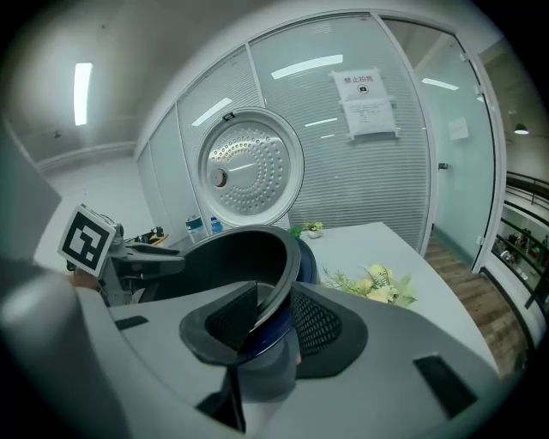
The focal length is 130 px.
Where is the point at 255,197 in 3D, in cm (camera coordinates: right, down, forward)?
(-3.9, -4.6, 28.2)

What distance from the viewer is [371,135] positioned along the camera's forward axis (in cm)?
60.6

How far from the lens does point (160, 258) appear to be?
0.155m

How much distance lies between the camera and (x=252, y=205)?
28.9 cm

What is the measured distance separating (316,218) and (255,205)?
0.757m

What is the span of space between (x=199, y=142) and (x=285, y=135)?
134.7 centimetres

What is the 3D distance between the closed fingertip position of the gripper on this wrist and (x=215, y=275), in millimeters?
170

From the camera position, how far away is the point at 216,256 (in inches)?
9.38

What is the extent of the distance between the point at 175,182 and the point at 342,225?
2026mm

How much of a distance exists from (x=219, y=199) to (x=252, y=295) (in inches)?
10.61

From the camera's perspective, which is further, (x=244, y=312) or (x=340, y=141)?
(x=340, y=141)

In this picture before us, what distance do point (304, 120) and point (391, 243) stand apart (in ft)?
2.848

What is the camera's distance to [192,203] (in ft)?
4.849

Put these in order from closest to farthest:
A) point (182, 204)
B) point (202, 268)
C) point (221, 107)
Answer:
point (202, 268) < point (221, 107) < point (182, 204)

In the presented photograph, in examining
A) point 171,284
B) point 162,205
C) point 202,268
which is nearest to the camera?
point 171,284

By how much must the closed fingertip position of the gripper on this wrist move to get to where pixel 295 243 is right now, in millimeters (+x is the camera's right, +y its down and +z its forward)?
(35, -21, 51)

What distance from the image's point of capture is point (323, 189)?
85.7 cm

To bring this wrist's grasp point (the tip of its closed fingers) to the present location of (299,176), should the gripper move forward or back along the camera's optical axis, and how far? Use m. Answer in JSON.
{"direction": "forward", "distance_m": 0.123}

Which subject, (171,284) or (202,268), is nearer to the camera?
(171,284)

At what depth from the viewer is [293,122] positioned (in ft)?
2.502

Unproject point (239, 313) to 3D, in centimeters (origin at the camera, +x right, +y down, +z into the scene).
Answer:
(-2.3, 6.7, 7.7)

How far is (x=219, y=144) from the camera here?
10.59 inches

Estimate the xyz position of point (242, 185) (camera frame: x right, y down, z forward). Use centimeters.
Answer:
(-6.9, -7.4, 28.3)

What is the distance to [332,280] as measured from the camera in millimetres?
258

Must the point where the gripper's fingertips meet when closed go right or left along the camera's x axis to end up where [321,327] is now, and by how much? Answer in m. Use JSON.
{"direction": "right", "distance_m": 0.037}

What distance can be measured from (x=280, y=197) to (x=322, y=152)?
0.717m

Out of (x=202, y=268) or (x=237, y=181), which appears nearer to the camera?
(x=202, y=268)
